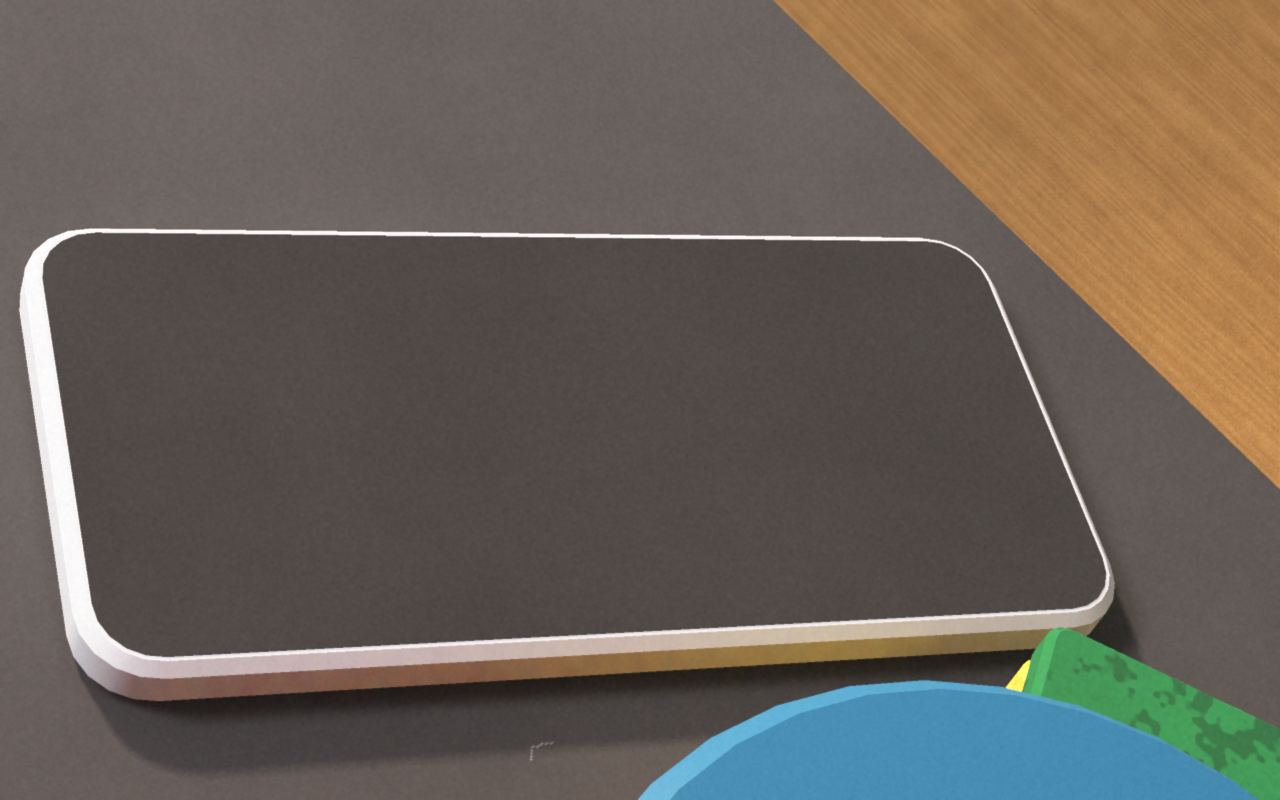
distance from point (442,679) to the phone at (537,457) (inches) = 1.4
farther object (point (919,327) | point (442,679)) = point (919,327)
point (1046,189) distance from lens (inches) = 63.3
the phone at (537,457) distance to camera (inches) = 13.2
farther of point (541,492) and point (1109,32) = point (1109,32)
camera depth of point (950,628) (inches) = 13.4
